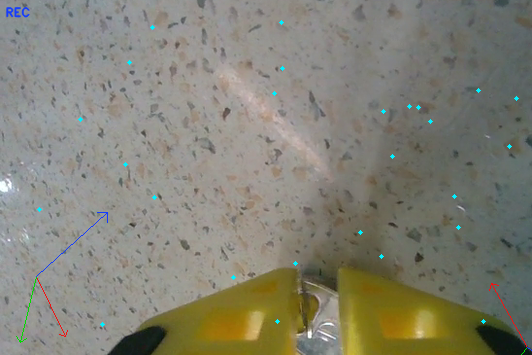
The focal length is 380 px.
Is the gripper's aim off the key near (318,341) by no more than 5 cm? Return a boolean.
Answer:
true
